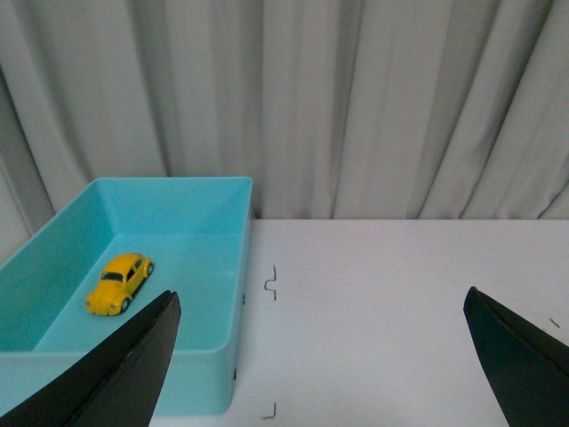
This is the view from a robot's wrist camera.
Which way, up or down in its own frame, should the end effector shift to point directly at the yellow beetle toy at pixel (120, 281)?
The gripper should go down.
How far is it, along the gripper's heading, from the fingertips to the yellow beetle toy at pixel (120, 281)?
About 10.2 inches.
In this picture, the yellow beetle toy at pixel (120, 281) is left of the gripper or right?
Going by the photo, left.
